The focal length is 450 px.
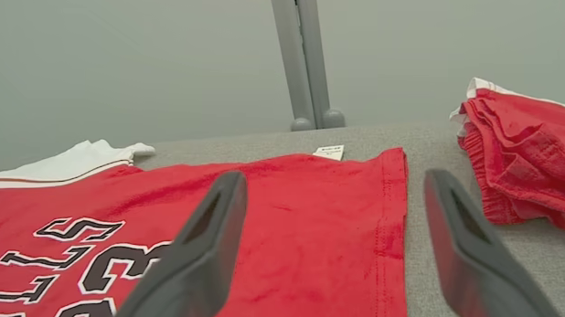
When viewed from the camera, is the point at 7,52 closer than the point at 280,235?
No

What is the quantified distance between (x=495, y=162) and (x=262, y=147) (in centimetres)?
23.7

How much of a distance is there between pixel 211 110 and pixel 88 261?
1.694 ft

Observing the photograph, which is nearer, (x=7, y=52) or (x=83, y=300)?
(x=83, y=300)

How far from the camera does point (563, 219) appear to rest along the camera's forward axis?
0.876ft

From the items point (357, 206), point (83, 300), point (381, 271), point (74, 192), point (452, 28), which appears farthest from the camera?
point (452, 28)

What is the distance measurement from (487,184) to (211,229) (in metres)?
0.239

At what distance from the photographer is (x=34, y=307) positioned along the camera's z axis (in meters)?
0.293

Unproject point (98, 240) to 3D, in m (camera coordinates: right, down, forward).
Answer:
(-0.136, 0.061, 0.344)

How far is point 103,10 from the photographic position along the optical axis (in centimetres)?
74.8

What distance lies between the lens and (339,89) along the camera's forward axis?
0.777 m

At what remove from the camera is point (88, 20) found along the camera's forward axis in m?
0.760

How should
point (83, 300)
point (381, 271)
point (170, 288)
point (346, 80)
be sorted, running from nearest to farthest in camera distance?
point (170, 288)
point (381, 271)
point (83, 300)
point (346, 80)

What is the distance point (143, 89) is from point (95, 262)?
54.1 cm

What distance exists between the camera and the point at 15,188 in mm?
434

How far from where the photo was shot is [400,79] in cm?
75.3

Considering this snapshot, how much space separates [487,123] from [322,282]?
160mm

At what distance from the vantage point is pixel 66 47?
2.588ft

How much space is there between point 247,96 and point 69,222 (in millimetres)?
468

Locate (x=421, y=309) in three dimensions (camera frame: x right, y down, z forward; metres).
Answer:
(0.076, 0.083, 0.243)

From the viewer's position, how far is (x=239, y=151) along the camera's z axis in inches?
17.76

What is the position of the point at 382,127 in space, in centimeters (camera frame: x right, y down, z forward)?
(10.1, -3.1, 44.5)

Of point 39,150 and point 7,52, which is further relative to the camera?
point 39,150
